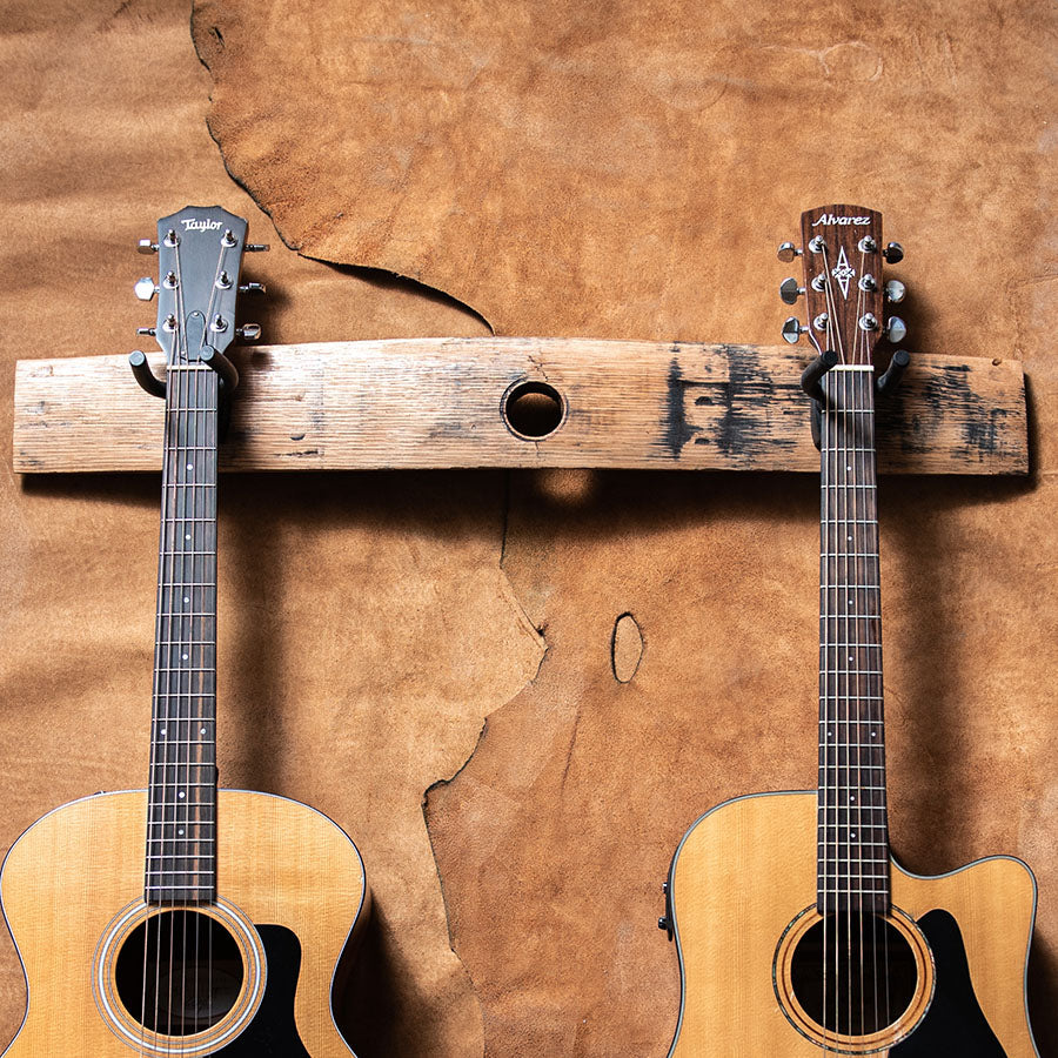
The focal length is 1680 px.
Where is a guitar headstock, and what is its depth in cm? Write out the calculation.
Pixel: (198, 282)
Opposite edges: (191, 361), (203, 206)
Size in pixels = sqrt((203 - 191)^2 + (361 - 206)^2) = 155 px
Actual size ≈ 13.2 cm
Depth = focal length * actual size / size in pixels = 1680 * 13.2 / 155 = 143.1 cm
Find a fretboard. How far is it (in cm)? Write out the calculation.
Pixel: (850, 654)
Opposite edges: (845, 367), (855, 908)
Size in pixels = sqrt((855 - 845)^2 + (908 - 367)^2) = 541 px
Actual size ≈ 44.2 cm
Depth = focal length * actual size / size in pixels = 1680 * 44.2 / 541 = 137.3 cm
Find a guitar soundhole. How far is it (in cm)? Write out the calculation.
Pixel: (179, 972)
Opposite edges: (125, 1005), (233, 938)
Size in pixels = sqrt((233 - 125)^2 + (1005 - 938)^2) = 127 px
Actual size ≈ 10.2 cm
Depth = focal length * actual size / size in pixels = 1680 * 10.2 / 127 = 134.9 cm
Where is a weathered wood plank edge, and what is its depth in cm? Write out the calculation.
Pixel: (471, 395)
Opposite edges: (20, 409), (1022, 409)
Size in pixels = 1022 - 20 = 1002 px
Actual size ≈ 87.3 cm
Depth = focal length * actual size / size in pixels = 1680 * 87.3 / 1002 = 146.4 cm
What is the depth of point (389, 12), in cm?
157.2
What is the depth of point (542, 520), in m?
1.52
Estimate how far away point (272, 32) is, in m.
1.55
